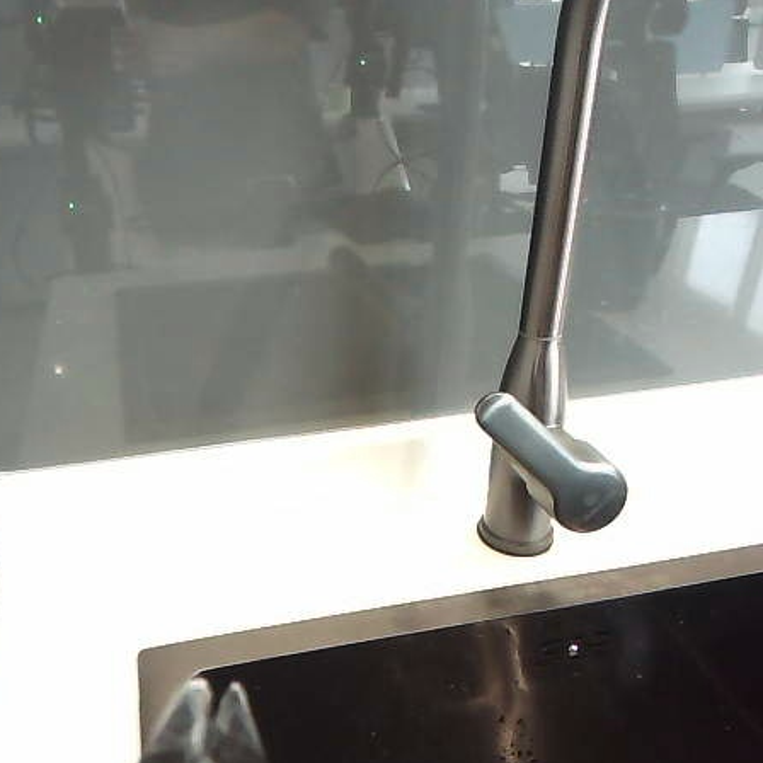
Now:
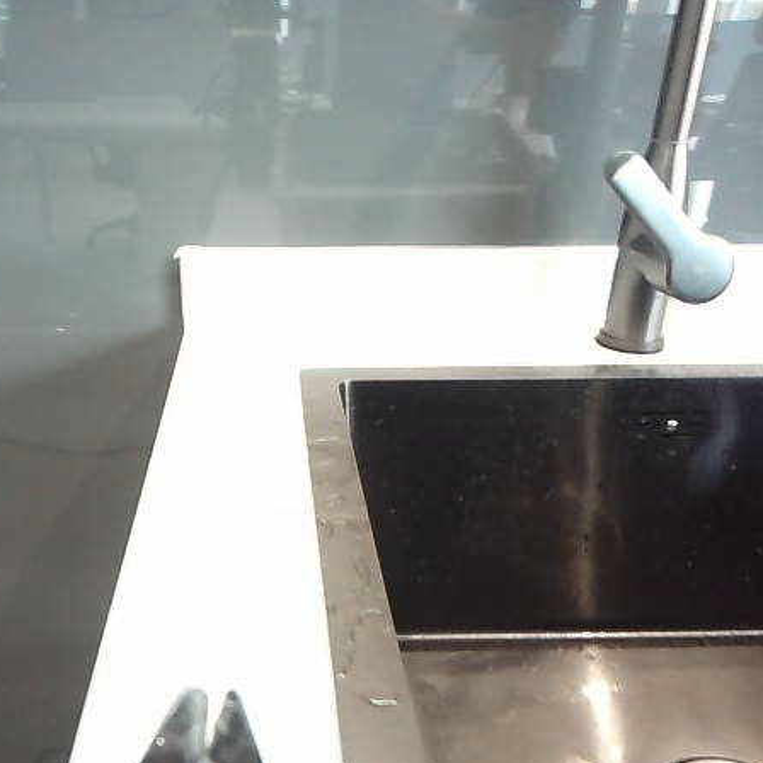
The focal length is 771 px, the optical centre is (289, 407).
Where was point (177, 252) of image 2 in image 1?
out of view
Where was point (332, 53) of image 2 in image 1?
[138, 242]
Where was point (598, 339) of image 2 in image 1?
[480, 533]
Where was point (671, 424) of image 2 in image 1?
[572, 649]
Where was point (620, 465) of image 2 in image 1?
[522, 697]
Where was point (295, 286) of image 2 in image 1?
[130, 502]
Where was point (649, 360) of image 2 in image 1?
[540, 570]
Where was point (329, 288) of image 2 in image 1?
[172, 498]
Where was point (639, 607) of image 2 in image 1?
out of view
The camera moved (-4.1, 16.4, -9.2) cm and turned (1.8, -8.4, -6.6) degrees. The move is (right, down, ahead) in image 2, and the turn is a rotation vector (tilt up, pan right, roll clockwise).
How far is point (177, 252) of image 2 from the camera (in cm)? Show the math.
Same point in image 1: out of view, so can't triangulate
Depth by eye ≈ 60.0 cm
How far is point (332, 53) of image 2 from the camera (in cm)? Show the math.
Same point in image 1: (138, 242)
Lens distortion: small
Corrected for the turn = (138, 242) rotated by (-1.8, 8.4, 6.6) degrees = (271, 260)
Shift in y = 260 − 53 = 207 px
Pixels from centre = 260 − 407 = -147 px
Depth = (focal length × move down − pixels from centre × move ahead) ÷ shift = (771 × 16.4 − (-147) × (-9.2)) ÷ 207 = (12644.4 − 1352.4) ÷ 207 = 11292 ÷ 207 = 54.6 cm
